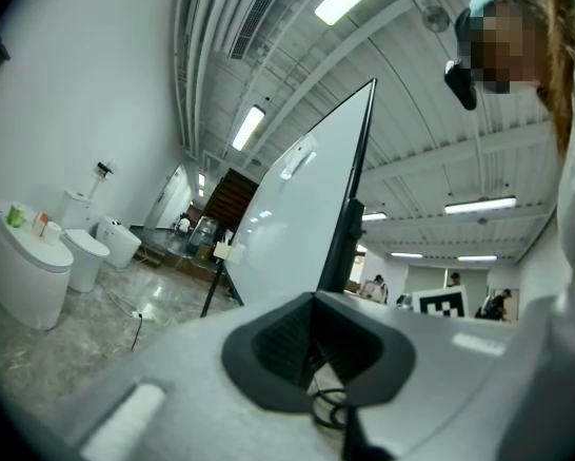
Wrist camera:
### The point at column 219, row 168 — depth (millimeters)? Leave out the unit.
4055

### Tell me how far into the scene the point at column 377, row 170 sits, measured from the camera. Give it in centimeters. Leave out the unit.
212.0

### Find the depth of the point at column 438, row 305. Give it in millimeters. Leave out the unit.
114

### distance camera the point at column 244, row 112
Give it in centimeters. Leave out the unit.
206.3

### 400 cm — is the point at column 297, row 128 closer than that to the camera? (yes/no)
Yes

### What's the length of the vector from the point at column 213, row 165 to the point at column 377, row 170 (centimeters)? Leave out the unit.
403.9

